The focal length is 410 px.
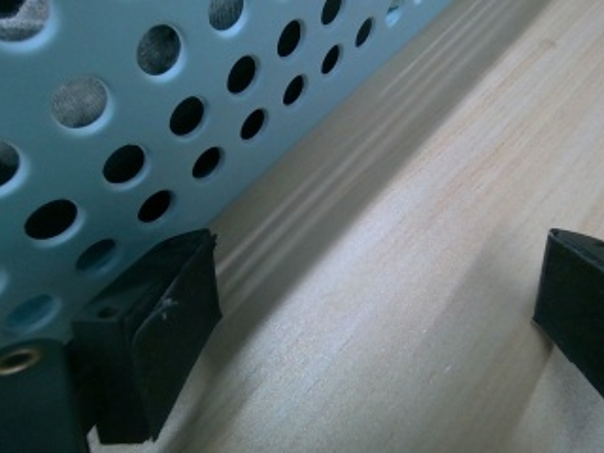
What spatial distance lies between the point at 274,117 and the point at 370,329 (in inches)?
2.21

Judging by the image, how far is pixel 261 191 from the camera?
12.0 cm

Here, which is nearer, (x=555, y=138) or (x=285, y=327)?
(x=285, y=327)

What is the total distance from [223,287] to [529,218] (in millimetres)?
86

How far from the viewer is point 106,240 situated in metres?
0.082

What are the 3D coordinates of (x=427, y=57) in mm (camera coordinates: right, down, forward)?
(45, -60, 142)

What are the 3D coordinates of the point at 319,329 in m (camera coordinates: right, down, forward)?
(0.005, 0.025, 0.100)

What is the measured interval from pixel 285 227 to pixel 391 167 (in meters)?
0.037

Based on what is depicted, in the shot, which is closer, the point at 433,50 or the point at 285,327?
the point at 285,327

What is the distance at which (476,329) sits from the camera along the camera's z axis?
96 mm

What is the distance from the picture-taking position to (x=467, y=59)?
14.1cm

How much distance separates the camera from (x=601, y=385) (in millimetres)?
69

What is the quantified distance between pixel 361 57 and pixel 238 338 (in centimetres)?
9.2

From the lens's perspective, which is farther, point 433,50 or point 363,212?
point 433,50

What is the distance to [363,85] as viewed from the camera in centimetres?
13.8

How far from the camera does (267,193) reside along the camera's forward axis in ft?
0.393

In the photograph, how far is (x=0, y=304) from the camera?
0.071 meters
